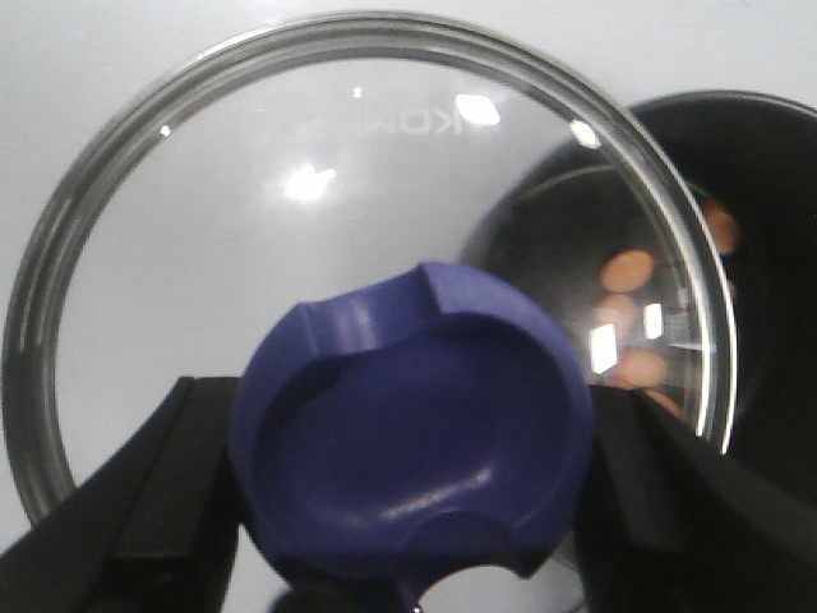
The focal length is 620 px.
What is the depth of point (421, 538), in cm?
8.9
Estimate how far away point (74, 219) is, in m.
0.191
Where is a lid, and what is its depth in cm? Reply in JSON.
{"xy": [141, 243], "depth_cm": 28.9}
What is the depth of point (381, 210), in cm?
30.4
